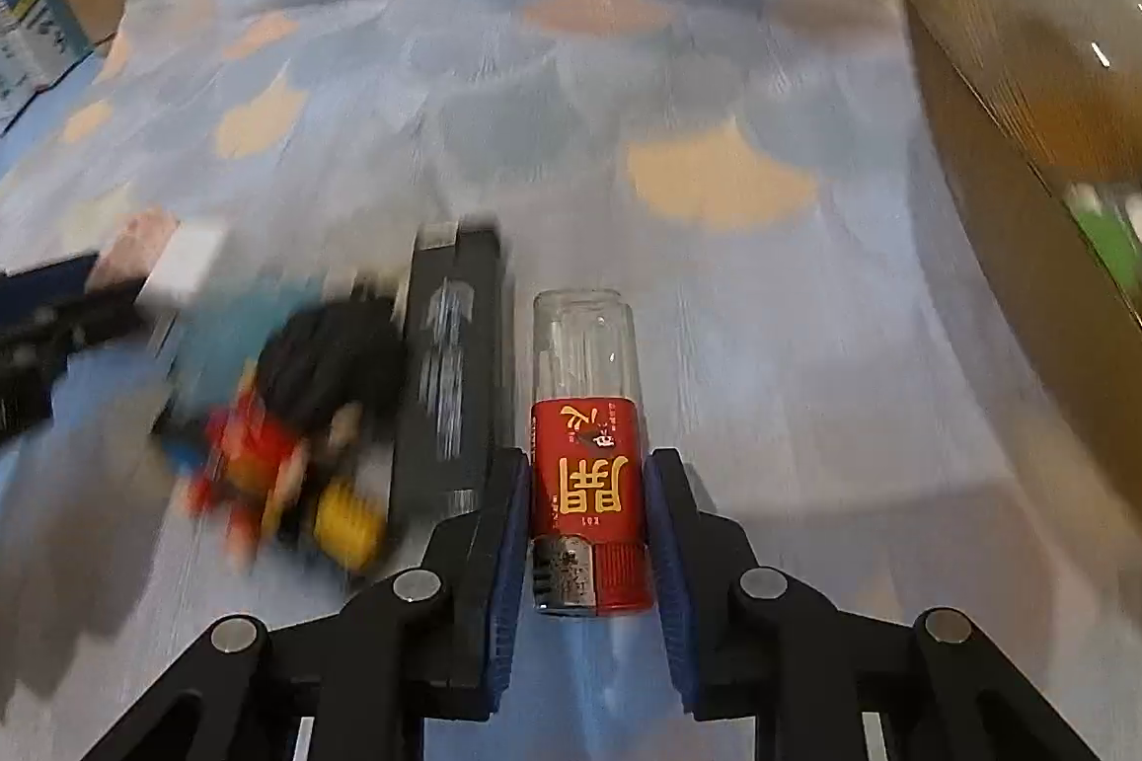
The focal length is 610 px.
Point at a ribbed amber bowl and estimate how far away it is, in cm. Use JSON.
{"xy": [1018, 88], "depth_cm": 16.6}
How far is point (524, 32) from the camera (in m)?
0.21
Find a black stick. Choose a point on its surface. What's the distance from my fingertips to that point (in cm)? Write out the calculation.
Where the fingertips would meet: at (584, 476), depth ≈ 12.9 cm
Black stick: at (450, 374), depth ≈ 13.3 cm
Forward = object depth − fingertip depth = 13.3 − 12.9 = 0.4 cm
Right of the fingertips ≈ -3.0 cm
Down from the fingertips ≈ -2.2 cm
Distance = √(forward² + right² + down²) = √(0.4² + (-3.0)² + (-2.2)²) = 3.7 cm
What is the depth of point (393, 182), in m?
0.19
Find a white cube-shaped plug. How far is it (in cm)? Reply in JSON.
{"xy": [184, 266], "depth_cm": 14.8}
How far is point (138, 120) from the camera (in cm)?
26.0
